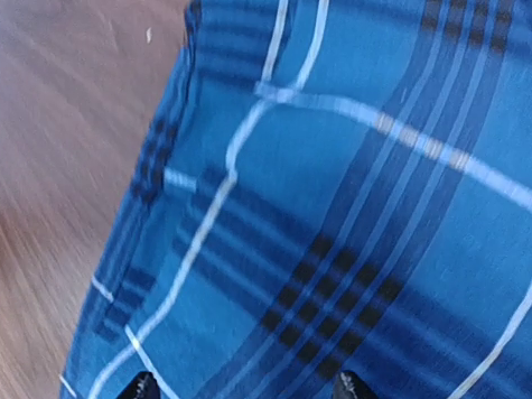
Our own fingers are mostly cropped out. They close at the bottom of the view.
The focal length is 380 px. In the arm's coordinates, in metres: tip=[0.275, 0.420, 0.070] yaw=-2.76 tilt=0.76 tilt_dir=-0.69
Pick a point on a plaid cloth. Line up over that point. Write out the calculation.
Plaid cloth: at (360, 195)
Spot straight below the gripper: (282, 370)
Error right in the picture ≈ 0.028 m
Error up in the picture ≈ 0.058 m
Picture right, in the arm's axes = (cos(yaw), sin(yaw)) = (cos(-2.76), sin(-2.76)) = (-0.928, -0.372)
Picture up, in the arm's axes = (-sin(yaw), cos(yaw)) = (0.372, -0.928)
Move = error right × picture right + error up × picture up = 0.028 × (-0.928, -0.372) + 0.058 × (0.372, -0.928) = (-0.004, -0.064) m
Target = tip + move = (0.275, 0.420) + (-0.004, -0.064) = (0.271, 0.356) m
Length of the move = √((-0.004)² + (-0.064)²) = 0.064 m
Lined up before the move (within 0.02 m)? 0.064 ≥ 0.02, so no
